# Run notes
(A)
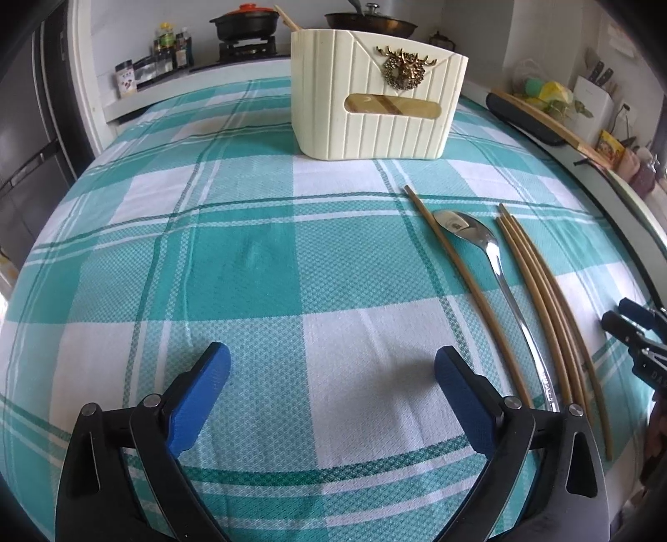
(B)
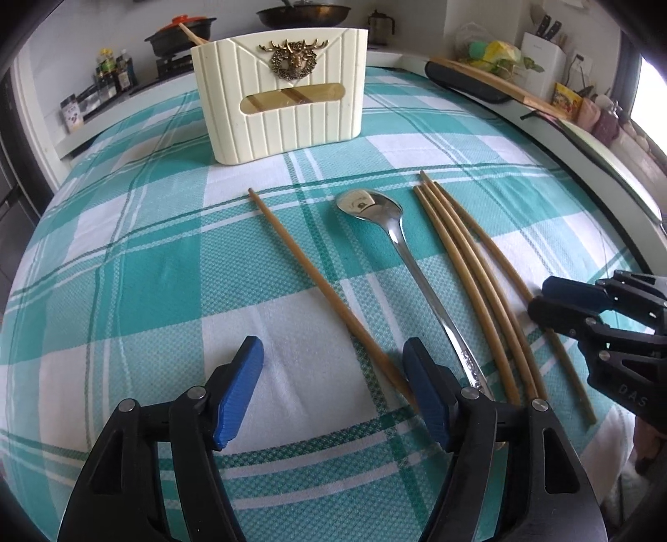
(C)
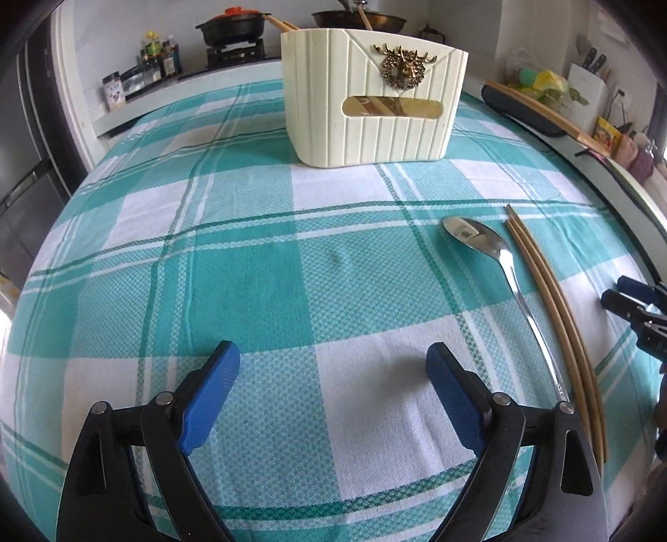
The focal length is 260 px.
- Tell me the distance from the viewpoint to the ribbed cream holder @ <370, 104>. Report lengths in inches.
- ~6.8 in
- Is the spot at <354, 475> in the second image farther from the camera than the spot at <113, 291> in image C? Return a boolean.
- False
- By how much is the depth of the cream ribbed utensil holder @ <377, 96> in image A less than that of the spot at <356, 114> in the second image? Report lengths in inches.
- 1.8 in
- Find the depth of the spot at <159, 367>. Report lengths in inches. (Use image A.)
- ~4.1 in
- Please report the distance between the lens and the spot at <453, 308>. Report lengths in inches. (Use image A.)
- ~5.3 in
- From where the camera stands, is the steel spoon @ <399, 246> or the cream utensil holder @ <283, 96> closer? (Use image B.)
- The steel spoon
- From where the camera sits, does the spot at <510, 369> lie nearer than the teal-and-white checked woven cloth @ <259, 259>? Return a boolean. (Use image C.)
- True
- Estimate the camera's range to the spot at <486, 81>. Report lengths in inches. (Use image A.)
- ~24.5 in
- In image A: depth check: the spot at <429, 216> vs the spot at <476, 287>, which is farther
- The spot at <429, 216>
